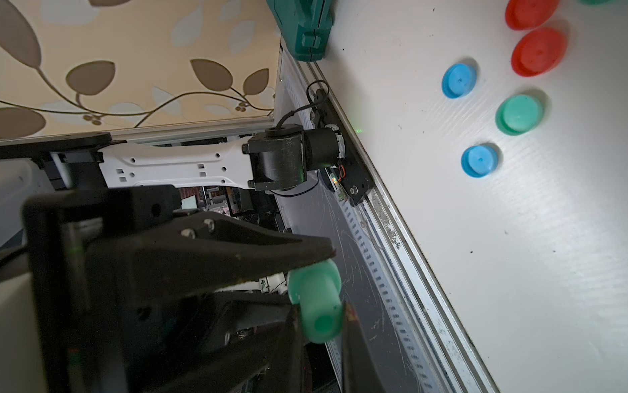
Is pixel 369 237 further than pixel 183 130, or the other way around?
pixel 183 130

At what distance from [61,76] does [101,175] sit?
11.92 inches

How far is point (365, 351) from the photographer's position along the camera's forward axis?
71 millimetres

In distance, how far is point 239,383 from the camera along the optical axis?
0.327ft

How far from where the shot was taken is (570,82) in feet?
0.421

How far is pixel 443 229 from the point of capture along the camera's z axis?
0.232 meters

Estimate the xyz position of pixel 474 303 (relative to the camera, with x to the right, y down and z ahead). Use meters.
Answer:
(0.161, 0.099, 0.221)

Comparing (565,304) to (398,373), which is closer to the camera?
(565,304)

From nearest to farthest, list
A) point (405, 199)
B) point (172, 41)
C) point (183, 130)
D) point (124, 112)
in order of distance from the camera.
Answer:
1. point (405, 199)
2. point (172, 41)
3. point (124, 112)
4. point (183, 130)

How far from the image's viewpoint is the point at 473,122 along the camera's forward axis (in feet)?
0.594

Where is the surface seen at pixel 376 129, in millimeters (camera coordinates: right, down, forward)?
(80, -80, 284)

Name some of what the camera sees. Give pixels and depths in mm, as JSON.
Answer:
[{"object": "stamp", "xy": [316, 301], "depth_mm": 99}]

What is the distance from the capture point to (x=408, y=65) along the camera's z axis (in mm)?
221

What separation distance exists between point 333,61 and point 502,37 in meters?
0.223

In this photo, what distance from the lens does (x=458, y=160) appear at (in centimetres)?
20.0

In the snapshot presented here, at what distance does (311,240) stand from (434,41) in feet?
0.651

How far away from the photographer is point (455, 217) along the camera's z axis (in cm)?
21.6

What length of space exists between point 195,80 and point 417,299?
59.7cm
